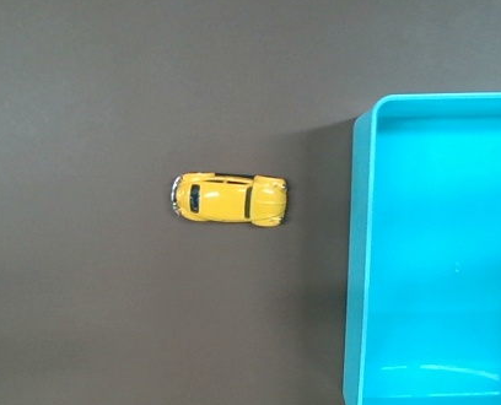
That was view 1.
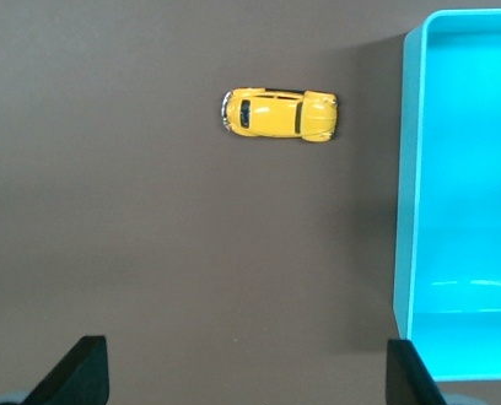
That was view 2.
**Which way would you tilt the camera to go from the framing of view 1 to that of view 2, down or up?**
down

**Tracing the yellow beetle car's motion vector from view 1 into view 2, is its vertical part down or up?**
up

